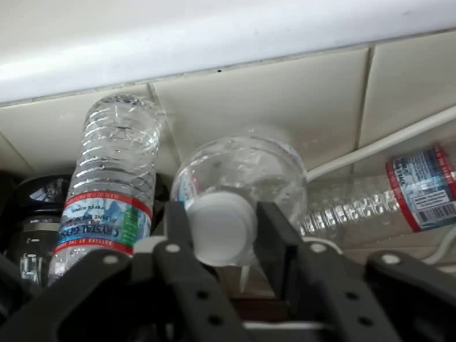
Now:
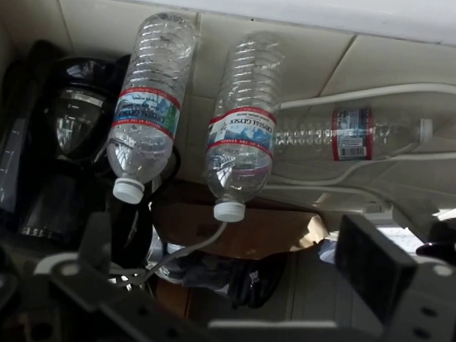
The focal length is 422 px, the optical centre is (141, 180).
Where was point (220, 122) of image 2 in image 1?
hidden
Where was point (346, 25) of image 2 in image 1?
[352, 35]
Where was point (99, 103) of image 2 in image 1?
hidden
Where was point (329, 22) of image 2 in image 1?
[325, 40]
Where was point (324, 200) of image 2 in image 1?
hidden
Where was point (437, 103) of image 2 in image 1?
out of view
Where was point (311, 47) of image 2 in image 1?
[315, 83]
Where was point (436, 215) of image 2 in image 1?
out of view
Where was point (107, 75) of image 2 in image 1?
hidden
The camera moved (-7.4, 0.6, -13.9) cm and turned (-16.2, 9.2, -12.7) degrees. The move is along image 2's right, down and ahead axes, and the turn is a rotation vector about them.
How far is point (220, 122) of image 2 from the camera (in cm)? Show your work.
Match in image 1: hidden, so can't triangulate
Depth ≈ 41.3 cm
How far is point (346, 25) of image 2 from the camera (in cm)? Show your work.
Match in image 1: (352, 35)
Lens distortion: small
Corrected for the turn = (352, 35) rotated by (16.2, -9.2, 12.7) degrees = (335, -49)
Shift in y = -49 - 25 = -74 px
Pixels from centre = -49 - 180 = -229 px
Depth = (focal length × move down - pixels from centre × move ahead) / shift = (422 × 0.6 - (-229) × (-13.9)) / (-74) = (253.2 - 3183.1) / (-74) = -2929.9 / (-74) = 39.6 cm
